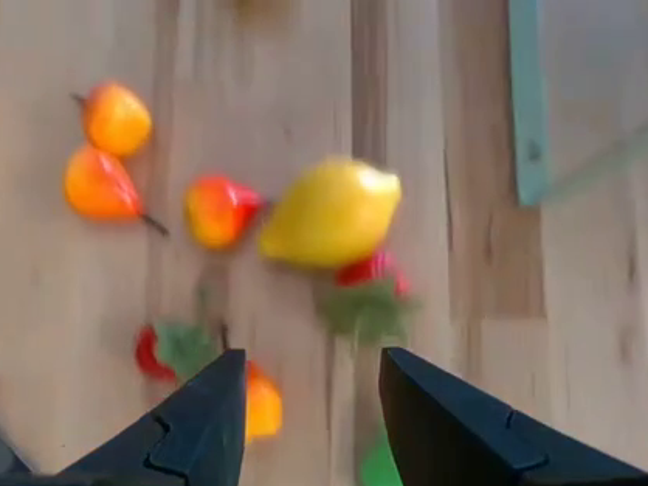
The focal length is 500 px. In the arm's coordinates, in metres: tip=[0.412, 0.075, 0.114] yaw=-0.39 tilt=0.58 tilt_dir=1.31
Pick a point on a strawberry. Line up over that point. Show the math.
Strawberry: pixel (374, 272)
Where the gripper would land: (318, 375)
Gap right in the picture ~ 0.023 m
Gap up in the picture ~ 0.041 m
Picture right, in the arm's axes = (cos(yaw), sin(yaw)) = (cos(-0.39), sin(-0.39)) = (0.925, -0.380)
Picture up, in the arm's axes = (-sin(yaw), cos(yaw)) = (0.380, 0.925)
Move = gap right * picture right + gap up * picture up = 0.023 * (0.925, -0.380) + 0.041 * (0.380, 0.925) = (0.037, 0.029) m
Target = tip + move = (0.412, 0.075) + (0.037, 0.029) = (0.449, 0.104) m
Distance to move = sqrt(0.037**2 + 0.029**2) = 0.047 m
Lined up before moving (within 0.02 m)? 0.047 >= 0.02, so no
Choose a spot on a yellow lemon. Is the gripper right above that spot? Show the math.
Yellow lemon: pixel (332, 213)
Where the gripper would land: (318, 375)
Gap right in the picture ~ 0.006 m
Gap up in the picture ~ 0.063 m
Picture right, in the arm's axes = (cos(yaw), sin(yaw)) = (cos(-0.39), sin(-0.39)) = (0.925, -0.380)
Picture up, in the arm's axes = (-sin(yaw), cos(yaw)) = (0.380, 0.925)
Move = gap right * picture right + gap up * picture up = 0.006 * (0.925, -0.380) + 0.063 * (0.380, 0.925) = (0.029, 0.056) m
Target = tip + move = (0.412, 0.075) + (0.029, 0.056) = (0.441, 0.131) m
Distance to move = sqrt(0.029**2 + 0.056**2) = 0.063 m
Lined up (within 0.02 m)? 0.063 >= 0.02, so no
